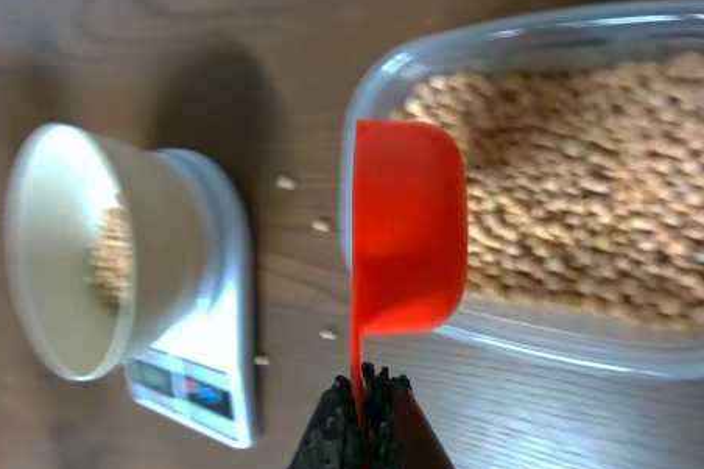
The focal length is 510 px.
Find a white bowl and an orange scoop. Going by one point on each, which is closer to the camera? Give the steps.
White bowl: at (81, 169), depth ~ 37.4 cm
Orange scoop: at (410, 200), depth ~ 11.9 cm
Comparison: 11.9 < 37.4
Answer: orange scoop
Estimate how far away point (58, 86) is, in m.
0.544
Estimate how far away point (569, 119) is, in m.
0.194
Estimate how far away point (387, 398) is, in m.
0.082
